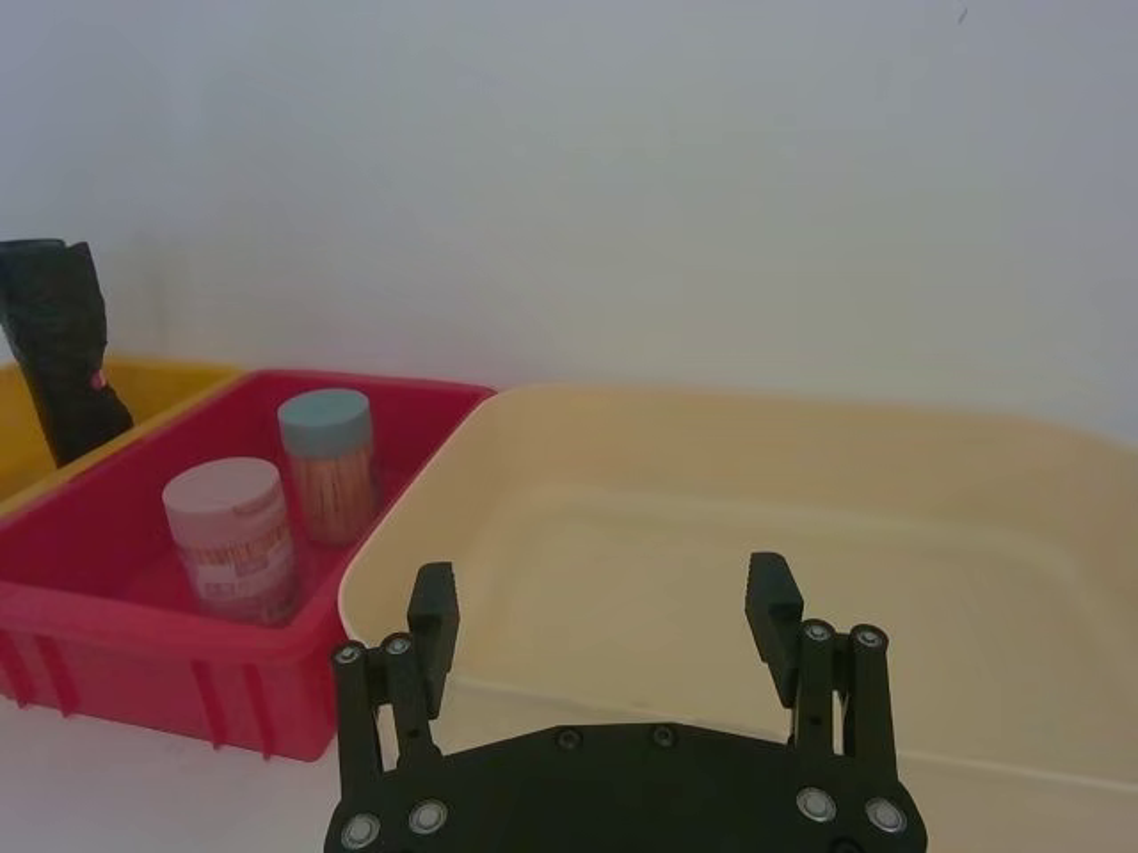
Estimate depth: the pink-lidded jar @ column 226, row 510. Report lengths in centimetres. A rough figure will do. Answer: roughly 30 cm
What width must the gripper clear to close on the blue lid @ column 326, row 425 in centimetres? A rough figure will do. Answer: roughly 5 cm
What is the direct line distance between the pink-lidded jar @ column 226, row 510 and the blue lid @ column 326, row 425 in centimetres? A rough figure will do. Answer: roughly 8 cm
